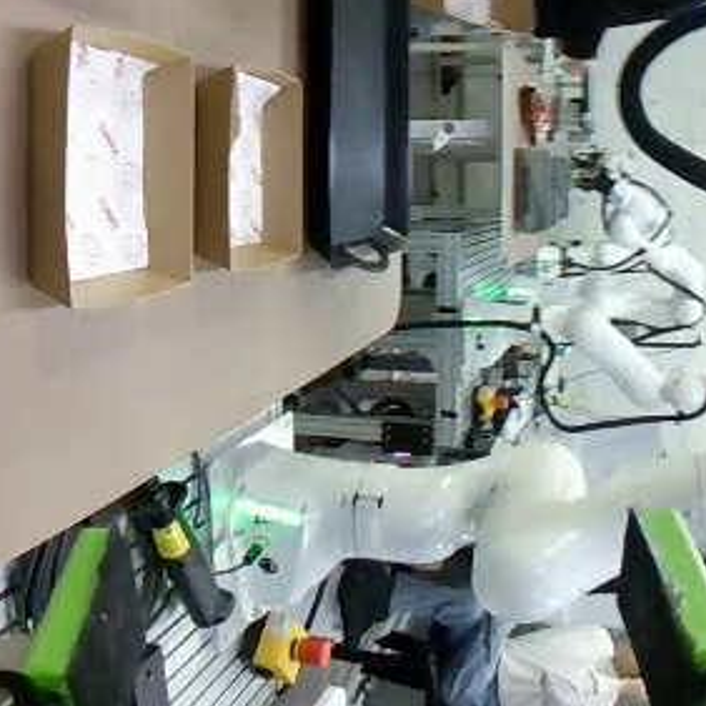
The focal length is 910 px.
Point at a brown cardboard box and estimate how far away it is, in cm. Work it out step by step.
Position in the image: (166, 88)
Endpoints: (112, 31), (112, 304)
Size in the image = 304 − 31 = 273 px
True size ≈ 15.7 cm
Distance = focal length × true size ÷ size in the image = 910 × 15.7 ÷ 273 = 52.3 cm
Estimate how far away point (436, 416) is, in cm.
259.2
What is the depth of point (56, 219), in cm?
43.7
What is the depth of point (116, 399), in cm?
52.5
